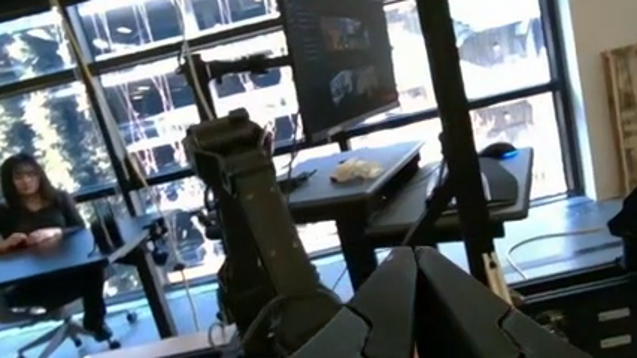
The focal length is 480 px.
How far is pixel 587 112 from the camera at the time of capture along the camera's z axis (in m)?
3.170

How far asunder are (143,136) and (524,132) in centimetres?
278.6

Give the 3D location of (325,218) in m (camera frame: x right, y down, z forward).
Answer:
(0.020, 0.092, 1.132)

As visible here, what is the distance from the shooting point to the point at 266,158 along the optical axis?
1.756 feet

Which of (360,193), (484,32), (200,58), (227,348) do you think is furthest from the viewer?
(484,32)

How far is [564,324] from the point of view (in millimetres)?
695

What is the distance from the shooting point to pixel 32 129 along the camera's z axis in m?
3.641

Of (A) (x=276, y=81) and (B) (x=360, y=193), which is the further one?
(A) (x=276, y=81)

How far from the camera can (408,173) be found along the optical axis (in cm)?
149.3

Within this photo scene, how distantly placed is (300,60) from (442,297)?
1021 mm

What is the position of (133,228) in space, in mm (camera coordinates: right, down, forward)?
(-875, 239, 2390)

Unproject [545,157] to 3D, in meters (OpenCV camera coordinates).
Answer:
(1.704, -0.163, 3.479)

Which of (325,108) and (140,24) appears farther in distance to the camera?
(140,24)

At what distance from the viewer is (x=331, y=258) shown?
3407 millimetres

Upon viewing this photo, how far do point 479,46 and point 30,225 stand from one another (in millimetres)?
3069

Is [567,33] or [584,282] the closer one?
[584,282]

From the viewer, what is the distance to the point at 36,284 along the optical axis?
292.9cm

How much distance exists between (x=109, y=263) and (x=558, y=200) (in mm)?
3064

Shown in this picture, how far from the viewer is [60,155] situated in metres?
3.659

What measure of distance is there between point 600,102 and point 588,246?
1.084 m

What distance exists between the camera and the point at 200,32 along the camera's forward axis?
138.71 inches

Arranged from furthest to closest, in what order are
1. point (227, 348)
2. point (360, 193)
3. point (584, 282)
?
1. point (360, 193)
2. point (227, 348)
3. point (584, 282)

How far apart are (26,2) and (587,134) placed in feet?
12.929
